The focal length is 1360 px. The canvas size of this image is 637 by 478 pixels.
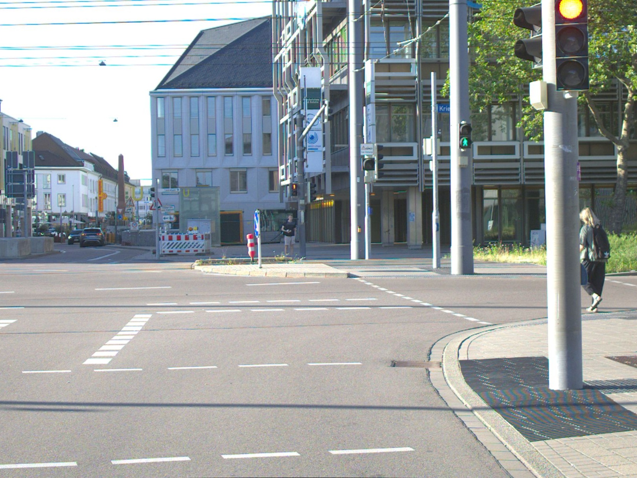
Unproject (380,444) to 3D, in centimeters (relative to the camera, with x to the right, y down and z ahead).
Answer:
(41, 135, 906)

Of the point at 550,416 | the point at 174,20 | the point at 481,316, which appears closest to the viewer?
the point at 550,416

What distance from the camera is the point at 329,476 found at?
7.91 meters

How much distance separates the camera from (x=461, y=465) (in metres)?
8.24

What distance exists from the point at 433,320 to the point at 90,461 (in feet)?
36.7

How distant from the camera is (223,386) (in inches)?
472

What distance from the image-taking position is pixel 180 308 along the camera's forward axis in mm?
21358

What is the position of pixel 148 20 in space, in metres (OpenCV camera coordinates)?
(-4.61, -5.87, 36.84)

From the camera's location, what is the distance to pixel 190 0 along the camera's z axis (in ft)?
111

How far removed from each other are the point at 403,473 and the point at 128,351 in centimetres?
727

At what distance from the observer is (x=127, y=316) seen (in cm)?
1969

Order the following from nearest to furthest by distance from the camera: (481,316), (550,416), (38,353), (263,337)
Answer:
(550,416) < (38,353) < (263,337) < (481,316)

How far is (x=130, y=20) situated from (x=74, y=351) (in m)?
23.0

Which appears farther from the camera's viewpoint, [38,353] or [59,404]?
[38,353]

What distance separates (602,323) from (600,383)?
21.8ft

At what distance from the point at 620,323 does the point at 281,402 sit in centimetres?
857

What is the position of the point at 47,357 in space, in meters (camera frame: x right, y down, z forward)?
(-2.84, 1.23, 14.25)

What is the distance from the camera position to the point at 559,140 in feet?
218

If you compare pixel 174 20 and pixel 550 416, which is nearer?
pixel 550 416

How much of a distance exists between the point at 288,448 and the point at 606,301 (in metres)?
12.7

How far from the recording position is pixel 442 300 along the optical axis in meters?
22.9

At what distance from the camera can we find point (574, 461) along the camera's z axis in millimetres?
8364

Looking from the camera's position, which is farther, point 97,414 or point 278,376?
point 278,376
